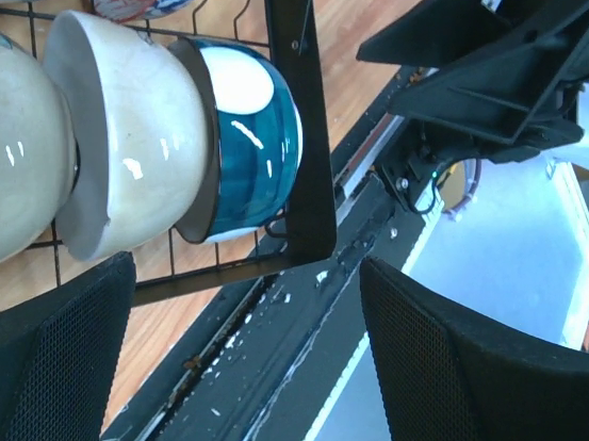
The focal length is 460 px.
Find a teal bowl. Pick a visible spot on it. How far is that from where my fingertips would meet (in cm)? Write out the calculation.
Where the fingertips would meet: at (244, 259), depth ≈ 14.9 cm
Teal bowl: at (243, 87), depth ≈ 21.9 cm
Forward = object depth - fingertip depth = 21.9 - 14.9 = 7.0 cm
Right of the fingertips ≈ -0.1 cm
Down from the fingertips ≈ -7.3 cm
Total distance = √(forward² + right² + down²) = √(7.0² + (-0.1)² + (-7.3)²) = 10.1 cm
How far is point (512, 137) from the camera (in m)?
0.28
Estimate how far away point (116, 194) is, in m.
0.18
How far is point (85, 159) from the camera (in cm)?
19.4
